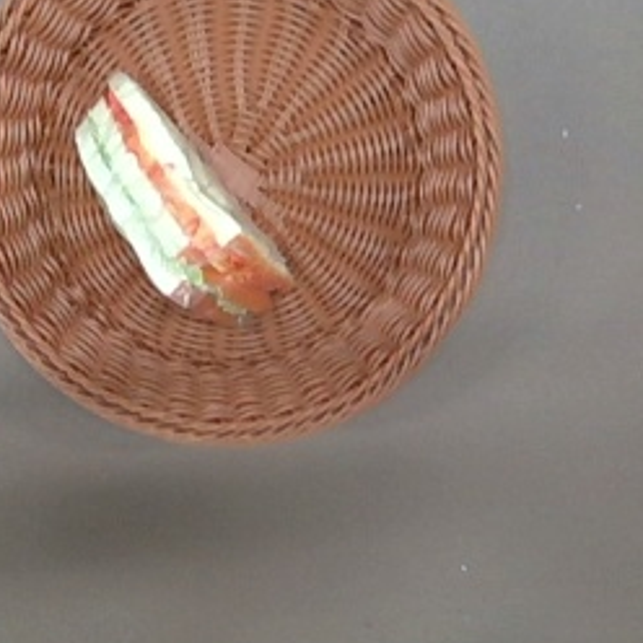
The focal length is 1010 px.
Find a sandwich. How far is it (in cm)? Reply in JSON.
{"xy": [175, 200], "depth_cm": 48.7}
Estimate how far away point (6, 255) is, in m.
0.561
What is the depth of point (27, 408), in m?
0.628
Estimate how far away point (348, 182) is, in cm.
57.1
